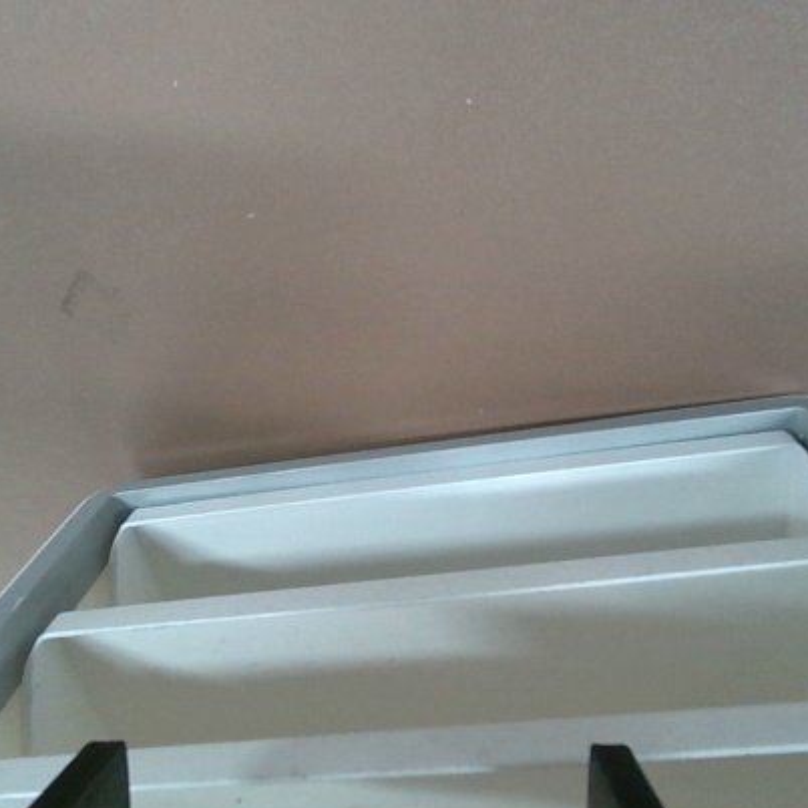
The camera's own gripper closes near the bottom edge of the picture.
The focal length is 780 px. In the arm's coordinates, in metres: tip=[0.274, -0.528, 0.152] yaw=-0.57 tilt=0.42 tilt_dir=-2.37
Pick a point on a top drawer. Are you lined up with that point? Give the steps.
Top drawer: at (465, 804)
Going straight down, the gripper lands at: (362, 766)
Gap right in the picture ~ 0.022 m
Gap up in the picture ~ -0.008 m
Picture right, in the arm's axes = (cos(yaw), sin(yaw)) = (cos(-0.57), sin(-0.57)) = (0.842, -0.540)
Picture up, in the arm's axes = (-sin(yaw), cos(yaw)) = (0.540, 0.842)
Move = gap right * picture right + gap up * picture up = 0.022 * (0.842, -0.540) + (-0.008) * (0.540, 0.842) = (0.014, -0.019) m
Target = tip + move = (0.274, -0.528) + (0.014, -0.019) = (0.288, -0.547) m
Distance to move = sqrt(0.014**2 + (-0.019)**2) = 0.024 m
Lined up (within 0.02 m)? 0.024 >= 0.02, so no
